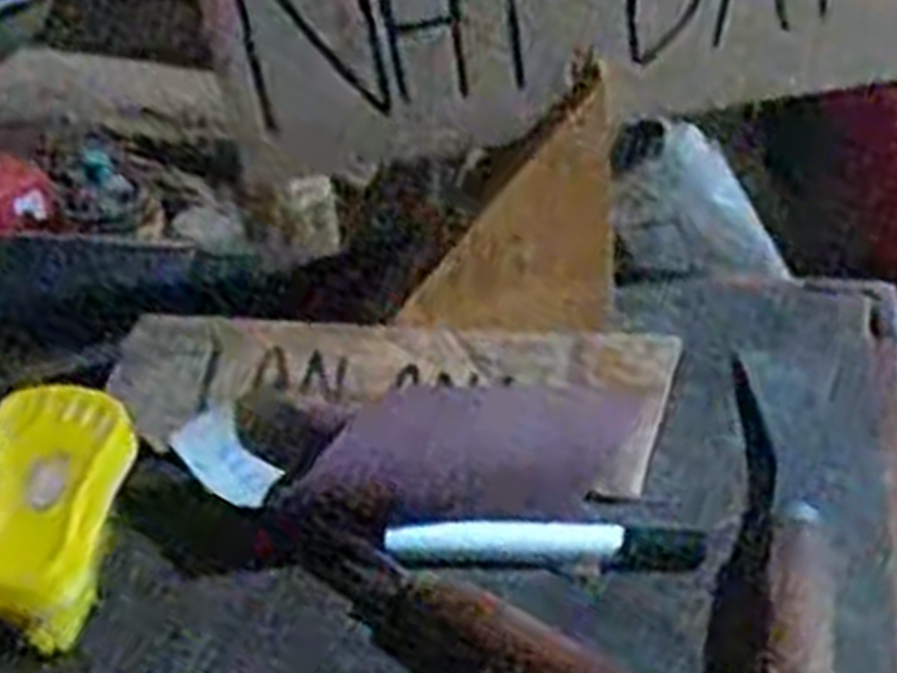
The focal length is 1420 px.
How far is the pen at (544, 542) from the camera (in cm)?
61.2
